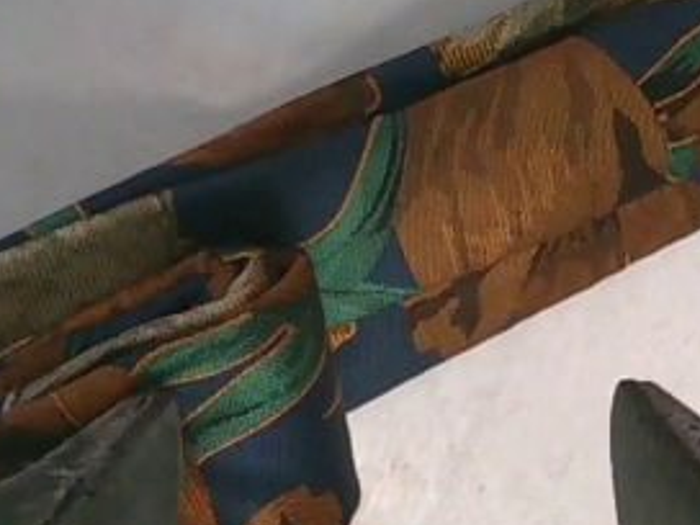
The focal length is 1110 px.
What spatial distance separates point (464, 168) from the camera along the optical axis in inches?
6.87

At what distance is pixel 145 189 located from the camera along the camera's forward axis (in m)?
0.166

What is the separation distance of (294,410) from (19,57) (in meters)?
0.062

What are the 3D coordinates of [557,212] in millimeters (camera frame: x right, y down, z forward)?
(35, -8, 183)

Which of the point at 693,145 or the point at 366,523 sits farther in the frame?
the point at 366,523

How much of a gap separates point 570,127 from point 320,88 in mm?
41

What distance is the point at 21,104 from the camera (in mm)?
159

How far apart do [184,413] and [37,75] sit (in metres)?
0.052

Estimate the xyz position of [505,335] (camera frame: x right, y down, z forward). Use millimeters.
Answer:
(29, 14, 206)

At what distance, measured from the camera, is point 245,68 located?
0.554 ft

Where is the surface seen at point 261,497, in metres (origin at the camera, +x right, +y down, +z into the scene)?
(-0.012, 0.032, 0.152)

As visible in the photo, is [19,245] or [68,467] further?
[19,245]

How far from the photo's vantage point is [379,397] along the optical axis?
0.194 metres

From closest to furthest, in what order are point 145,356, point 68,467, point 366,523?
point 68,467
point 145,356
point 366,523

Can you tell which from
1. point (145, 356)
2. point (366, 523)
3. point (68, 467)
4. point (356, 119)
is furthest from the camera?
point (366, 523)

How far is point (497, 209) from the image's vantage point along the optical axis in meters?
0.179

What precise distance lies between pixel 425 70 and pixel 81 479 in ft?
0.298

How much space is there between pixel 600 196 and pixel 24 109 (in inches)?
3.66

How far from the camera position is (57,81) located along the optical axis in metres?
0.160

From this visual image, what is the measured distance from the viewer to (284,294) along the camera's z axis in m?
0.154

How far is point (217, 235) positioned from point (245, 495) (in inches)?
1.53

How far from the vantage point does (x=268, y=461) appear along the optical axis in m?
0.152

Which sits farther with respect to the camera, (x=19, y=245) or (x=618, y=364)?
(x=618, y=364)
